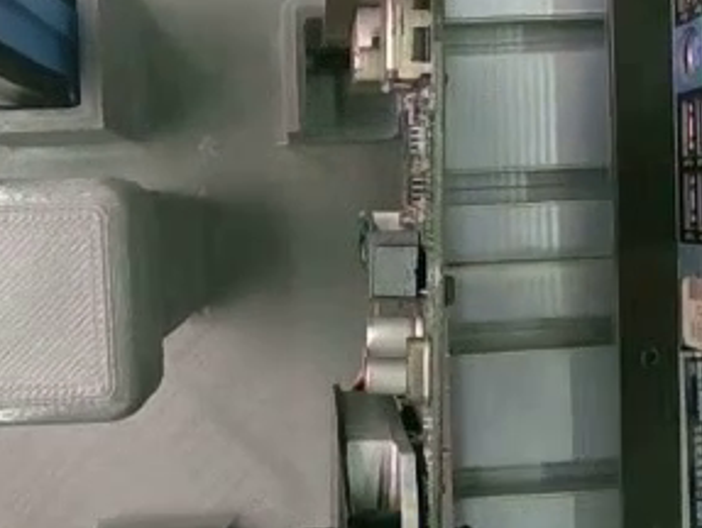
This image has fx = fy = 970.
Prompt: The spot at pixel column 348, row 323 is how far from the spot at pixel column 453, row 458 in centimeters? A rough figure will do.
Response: Around 5 cm.

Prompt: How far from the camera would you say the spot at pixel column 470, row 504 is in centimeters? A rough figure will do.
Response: Around 26 cm.

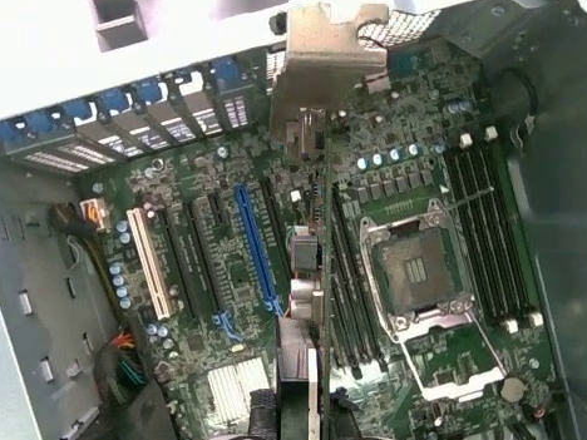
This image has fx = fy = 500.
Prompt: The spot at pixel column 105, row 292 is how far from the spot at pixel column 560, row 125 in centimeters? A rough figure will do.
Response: Around 34 cm.

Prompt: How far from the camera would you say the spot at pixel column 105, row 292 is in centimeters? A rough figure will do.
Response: Around 37 cm.

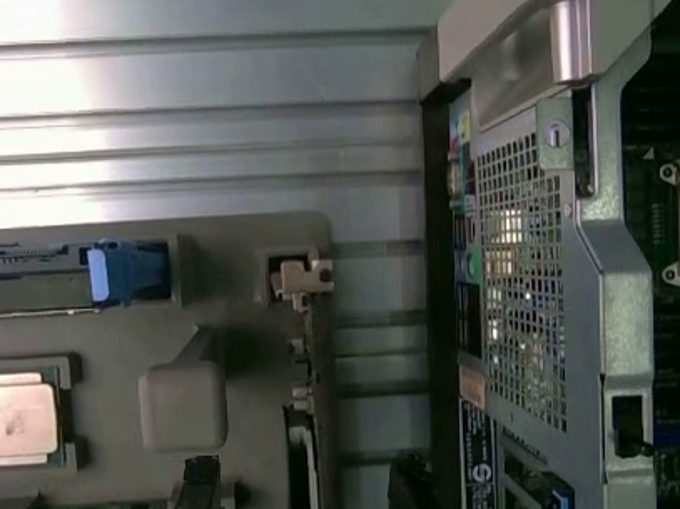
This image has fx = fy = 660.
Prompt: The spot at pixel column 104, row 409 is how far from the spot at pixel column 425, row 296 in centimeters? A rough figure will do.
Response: Around 19 cm.

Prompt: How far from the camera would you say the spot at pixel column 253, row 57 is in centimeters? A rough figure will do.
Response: Around 37 cm.

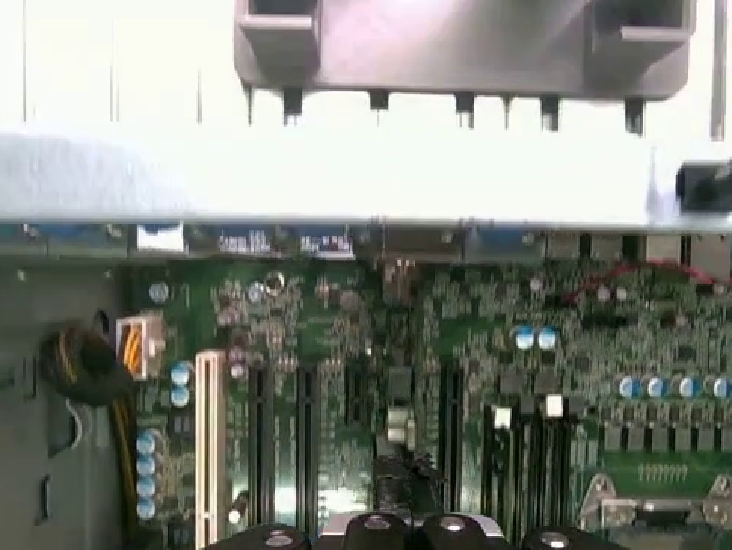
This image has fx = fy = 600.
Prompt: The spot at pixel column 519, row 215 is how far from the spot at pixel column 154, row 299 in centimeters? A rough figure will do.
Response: Around 19 cm.

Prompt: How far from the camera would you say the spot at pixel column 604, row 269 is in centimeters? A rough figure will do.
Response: Around 25 cm.

